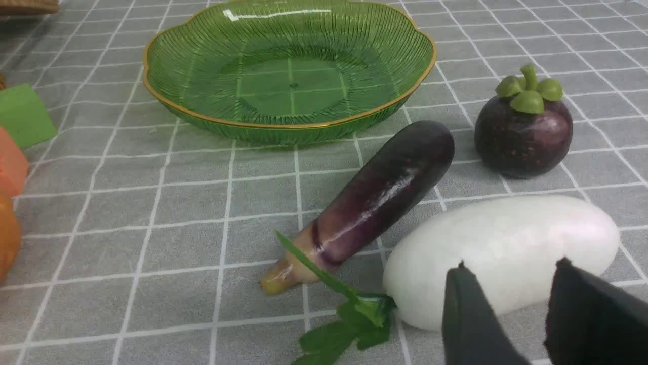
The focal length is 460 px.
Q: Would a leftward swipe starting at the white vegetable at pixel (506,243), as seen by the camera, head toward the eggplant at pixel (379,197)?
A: Yes.
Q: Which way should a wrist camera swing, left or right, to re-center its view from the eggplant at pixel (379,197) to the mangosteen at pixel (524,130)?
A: Right.
